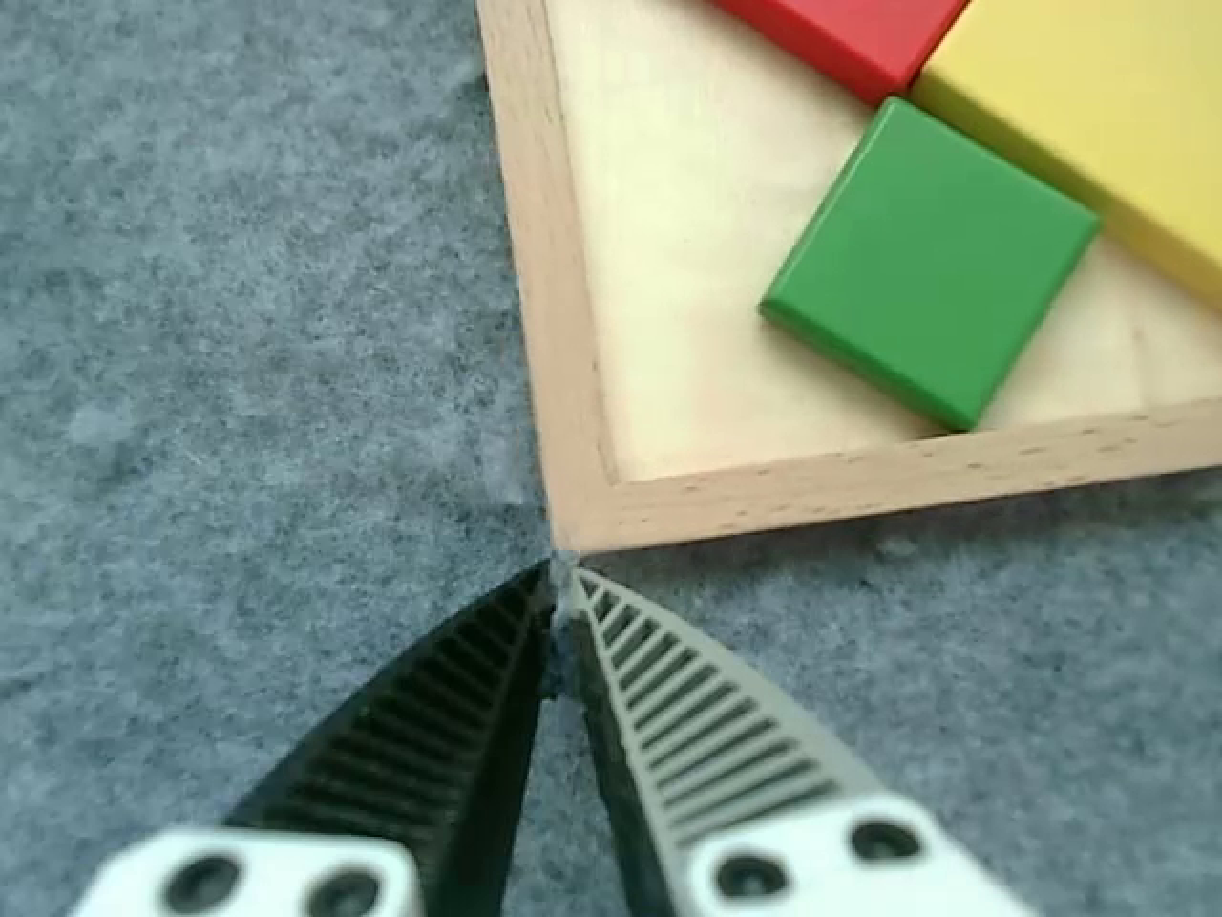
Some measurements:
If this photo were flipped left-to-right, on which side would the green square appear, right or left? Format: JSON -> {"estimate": "left"}
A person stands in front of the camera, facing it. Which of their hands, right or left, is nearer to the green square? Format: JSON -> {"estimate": "left"}
